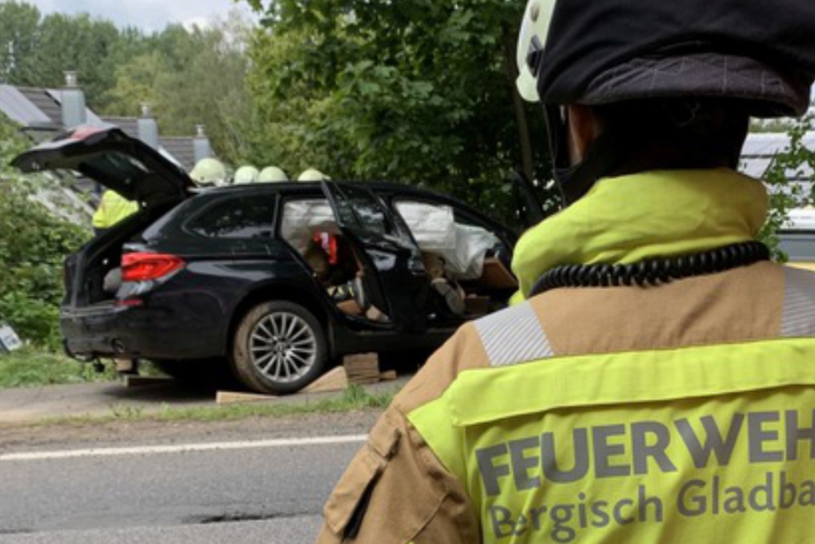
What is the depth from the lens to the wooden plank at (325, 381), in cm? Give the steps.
Edge pixels: (299, 392), (348, 378)
Physical span across the view ≈ 40.6 cm
Span in the image = √((348 - 299)² + (392 - 378)²) = 51 px
Focal length ≈ 990 px
Distance from the camera = focal length × physical span / span in the image = 990 × 40.6 / 51 = 788.1 cm
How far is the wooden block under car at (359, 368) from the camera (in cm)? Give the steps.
Edge pixels: (343, 366), (379, 366)
Physical span across the view ≈ 29.9 cm
Span in the image = 379 - 343 = 36 px
Distance from the camera = focal length × physical span / span in the image = 990 × 29.9 / 36 = 822.2 cm
